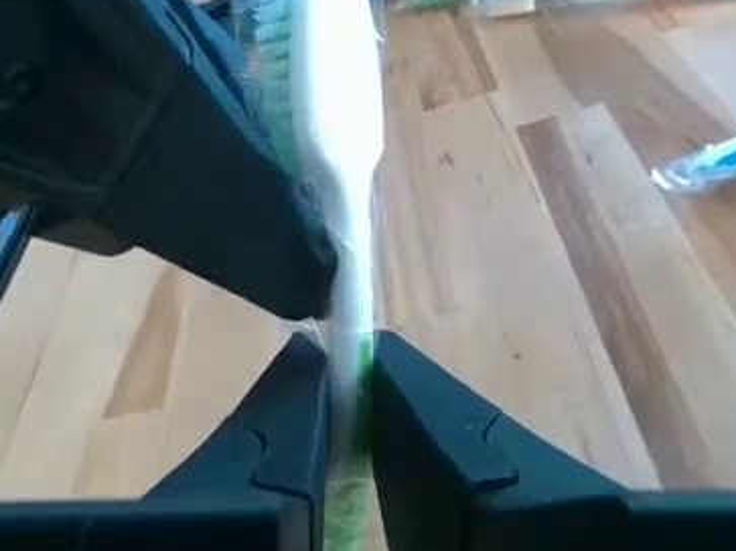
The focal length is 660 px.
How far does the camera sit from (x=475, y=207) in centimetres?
31.1

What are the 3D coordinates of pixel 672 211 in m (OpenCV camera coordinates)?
(0.121, -0.026, 0.278)

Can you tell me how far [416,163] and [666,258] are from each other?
0.432ft

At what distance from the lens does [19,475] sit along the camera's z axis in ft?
0.899

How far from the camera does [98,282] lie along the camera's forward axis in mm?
355

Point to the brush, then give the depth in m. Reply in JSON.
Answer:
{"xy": [349, 264], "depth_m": 0.101}

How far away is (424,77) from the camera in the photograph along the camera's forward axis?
0.402 m

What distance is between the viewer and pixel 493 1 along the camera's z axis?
429 millimetres

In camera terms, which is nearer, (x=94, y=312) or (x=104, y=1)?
(x=104, y=1)

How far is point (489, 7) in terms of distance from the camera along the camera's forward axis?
43.0 centimetres

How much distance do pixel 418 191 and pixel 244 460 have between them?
27.6 cm

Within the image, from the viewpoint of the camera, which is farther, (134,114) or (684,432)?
(684,432)

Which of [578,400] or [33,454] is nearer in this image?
[578,400]

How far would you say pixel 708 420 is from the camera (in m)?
0.217

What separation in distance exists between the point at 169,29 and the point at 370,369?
5.7 cm

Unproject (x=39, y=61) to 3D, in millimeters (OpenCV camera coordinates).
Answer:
(-48, -31, 89)

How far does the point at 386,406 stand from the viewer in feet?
0.281
